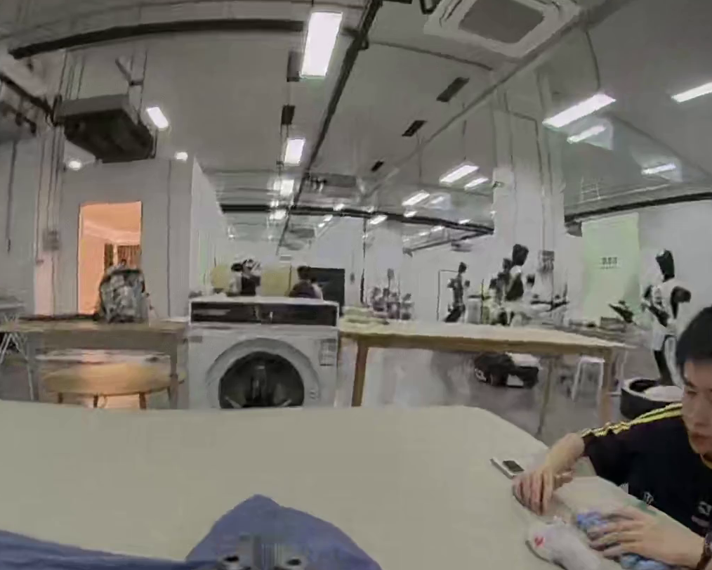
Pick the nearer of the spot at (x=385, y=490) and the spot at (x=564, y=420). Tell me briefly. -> That's the spot at (x=385, y=490).
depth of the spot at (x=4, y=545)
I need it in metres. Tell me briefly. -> Roughly 0.27 m from the viewpoint.
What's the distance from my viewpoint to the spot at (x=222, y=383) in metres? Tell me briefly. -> About 1.46 m from the camera.
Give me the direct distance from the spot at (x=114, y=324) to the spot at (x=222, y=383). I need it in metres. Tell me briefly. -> approx 0.56 m
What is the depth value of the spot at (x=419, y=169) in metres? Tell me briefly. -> Approximately 8.49 m.
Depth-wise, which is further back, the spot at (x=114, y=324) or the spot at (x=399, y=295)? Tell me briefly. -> Farther: the spot at (x=399, y=295)
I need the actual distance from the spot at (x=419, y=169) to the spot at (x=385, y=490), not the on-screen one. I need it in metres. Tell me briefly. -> Roughly 8.48 m.
